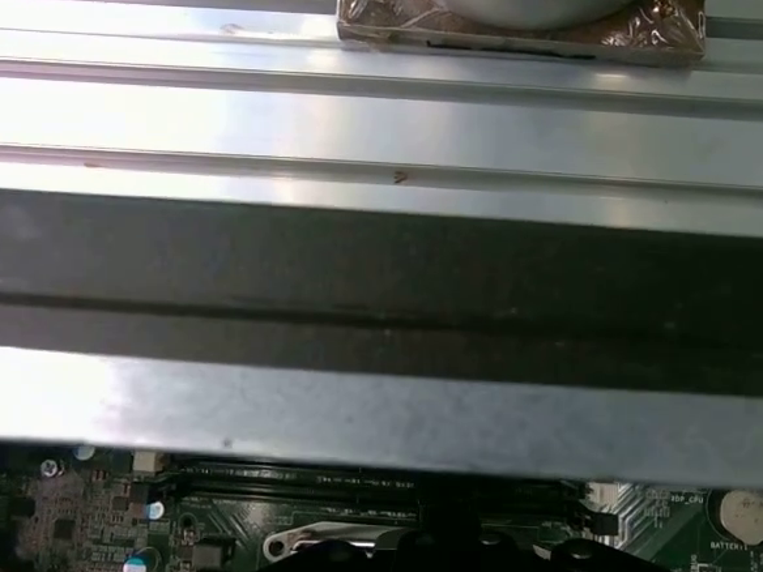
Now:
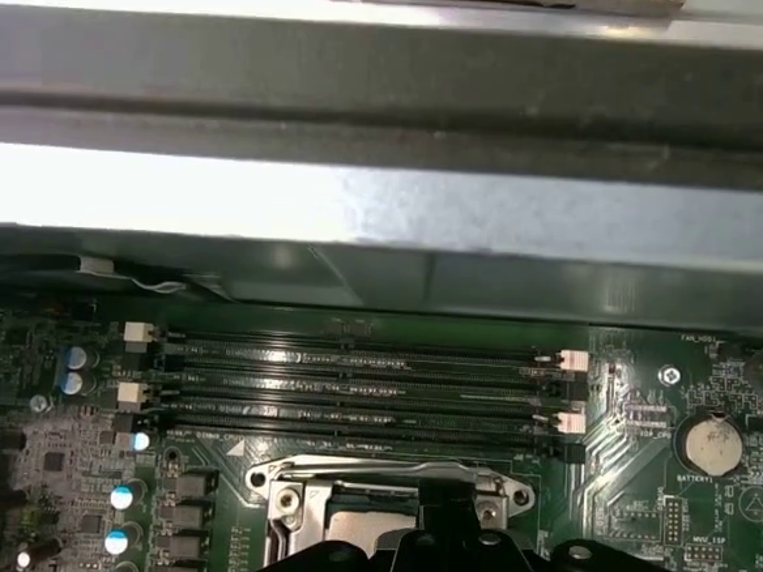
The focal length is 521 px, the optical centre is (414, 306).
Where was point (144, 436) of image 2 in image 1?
[159, 505]
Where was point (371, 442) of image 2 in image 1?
[394, 508]
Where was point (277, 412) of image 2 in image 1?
[296, 476]
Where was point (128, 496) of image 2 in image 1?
[142, 569]
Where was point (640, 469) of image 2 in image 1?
[672, 536]
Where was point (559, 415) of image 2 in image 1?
[591, 485]
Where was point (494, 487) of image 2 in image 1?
hidden
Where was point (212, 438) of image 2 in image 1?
[229, 503]
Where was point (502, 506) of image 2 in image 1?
out of view
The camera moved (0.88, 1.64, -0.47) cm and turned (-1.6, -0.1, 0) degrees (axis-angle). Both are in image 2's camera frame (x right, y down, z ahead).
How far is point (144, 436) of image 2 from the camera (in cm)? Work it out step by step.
Match in image 1: (159, 505)
Lens distortion: small
With the camera's turn undone = (159, 505) rotated by (1.6, 0.1, 0) degrees = (163, 488)
Parallax in y = 488 − 436 = 52 px
Pixels from centre = 488 − 306 = 182 px
Depth = (focal length × move down − pixels from centre × move ahead) / parallax = (521 × 1.64 − 182 × (-0.47)) / 52 = (854.44 − (-85.54)) / 52 = 939.98 / 52 = 18.1 cm
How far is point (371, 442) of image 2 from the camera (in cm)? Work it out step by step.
Match in image 1: (394, 508)
Lens distortion: small
With the camera's turn undone = (394, 508) rotated by (1.6, 0.1, 0) degrees = (395, 491)
Parallax in y = 491 − 442 = 49 px
Pixels from centre = 491 − 306 = 185 px
Depth = (focal length × move down − pixels from centre × move ahead) / parallax = (521 × 1.64 − 185 × (-0.47)) / 49 = (854.44 − (-86.95)) / 49 = 941.39 / 49 = 19.2 cm
